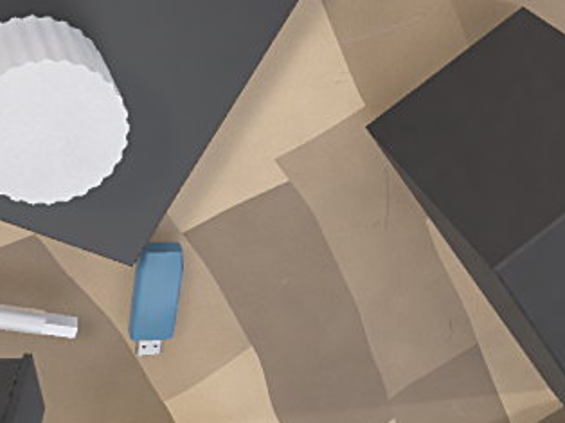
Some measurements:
Estimate the true distance between pixel (155, 222) and the plug at pixel (155, 296). Answer in centimetres. Answer in JSON.
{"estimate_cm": 3.7}
Quick one: depth of the cap at pixel (38, 110) in centimetres? Answer in JSON.
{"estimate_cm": 23.9}
Less than 20 cm from the camera: is that where the plug at pixel (155, 296) is? Answer in JSON.
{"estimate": false}
What distance separates pixel (301, 247) from the camera in centimetres? Answer in JSON.
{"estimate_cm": 34.3}
Tell me the distance from the viewpoint to pixel (155, 222). Answer in centimetres. Answer in JSON.
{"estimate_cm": 29.7}
Checking: how far is pixel (238, 283) from my camera right now in centimetres? Answer in JSON.
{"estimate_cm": 34.2}
